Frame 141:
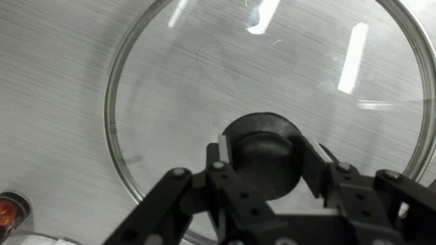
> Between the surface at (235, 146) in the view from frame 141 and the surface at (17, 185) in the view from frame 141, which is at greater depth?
The surface at (17, 185) in the view from frame 141 is further.
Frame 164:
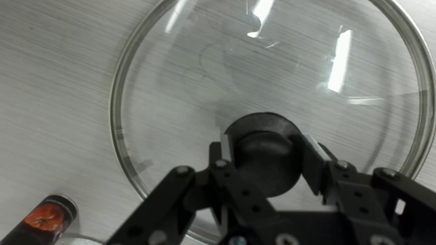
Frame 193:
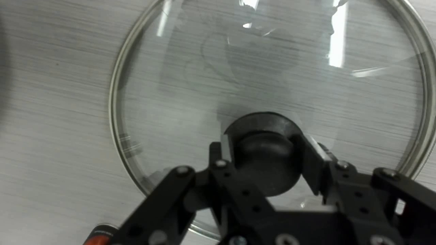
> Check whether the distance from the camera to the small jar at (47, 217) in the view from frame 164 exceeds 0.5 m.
no
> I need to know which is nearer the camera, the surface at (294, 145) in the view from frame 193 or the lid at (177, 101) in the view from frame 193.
Should be the surface at (294, 145) in the view from frame 193.
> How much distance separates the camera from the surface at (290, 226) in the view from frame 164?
Depth: 0.078 m.
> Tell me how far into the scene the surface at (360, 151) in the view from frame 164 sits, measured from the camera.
It's 0.221 m away.
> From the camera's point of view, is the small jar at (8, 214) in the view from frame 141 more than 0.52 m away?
no
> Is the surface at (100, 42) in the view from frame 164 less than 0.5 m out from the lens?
yes
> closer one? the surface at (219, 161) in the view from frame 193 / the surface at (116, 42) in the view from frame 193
Looks like the surface at (219, 161) in the view from frame 193.
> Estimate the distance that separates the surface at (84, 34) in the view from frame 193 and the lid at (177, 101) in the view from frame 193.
Around 0.086 m, point to point.
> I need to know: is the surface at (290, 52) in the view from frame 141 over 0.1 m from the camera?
yes
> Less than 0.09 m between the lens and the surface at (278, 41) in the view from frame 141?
no
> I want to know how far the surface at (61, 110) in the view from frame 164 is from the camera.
Close to 0.236 m.
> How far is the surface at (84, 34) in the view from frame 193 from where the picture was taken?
0.192 m or so.
